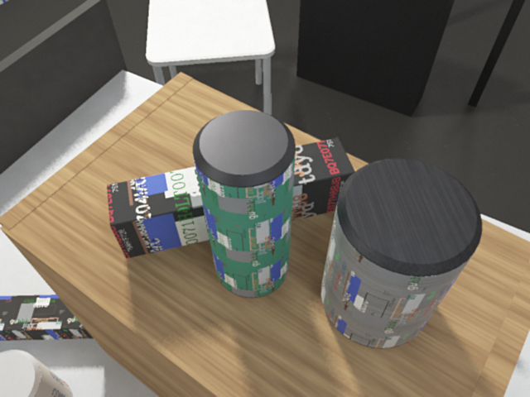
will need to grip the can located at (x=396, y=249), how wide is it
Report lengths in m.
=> Maybe 0.072m.
